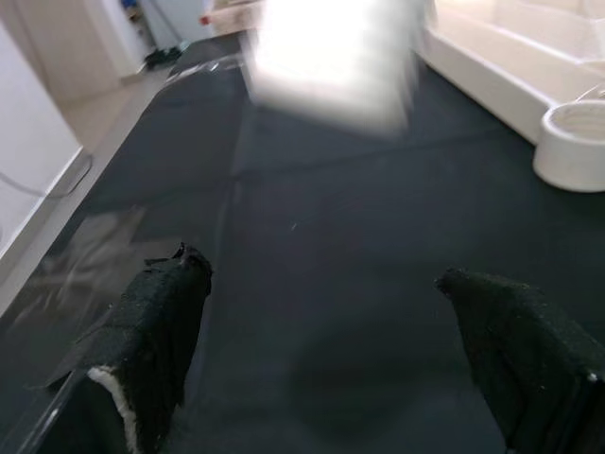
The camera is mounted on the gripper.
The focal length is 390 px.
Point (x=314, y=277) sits 26 centimeters from the camera.
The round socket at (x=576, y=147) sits 26 centimeters from the camera.
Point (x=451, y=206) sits 29 centimeters from the camera.
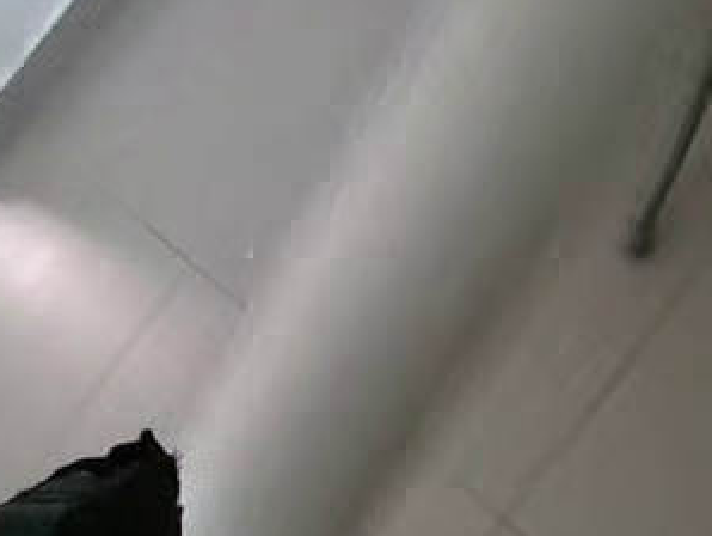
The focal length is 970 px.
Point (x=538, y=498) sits 74 centimeters from the camera.
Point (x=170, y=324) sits 113 centimeters from the camera.
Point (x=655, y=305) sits 78 centimeters from the camera.
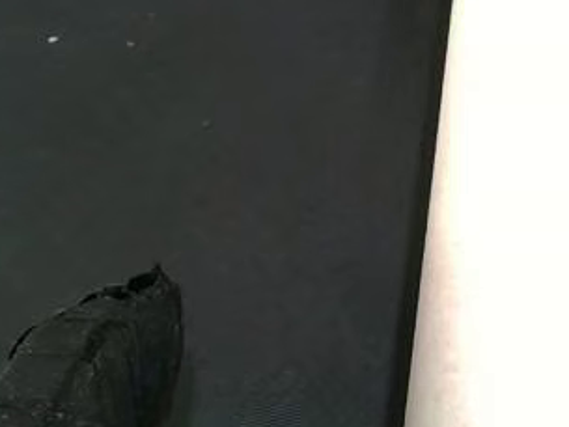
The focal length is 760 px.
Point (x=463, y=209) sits 10 centimeters from the camera.
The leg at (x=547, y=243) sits 9 centimeters from the camera.
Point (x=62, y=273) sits 15 centimeters from the camera.
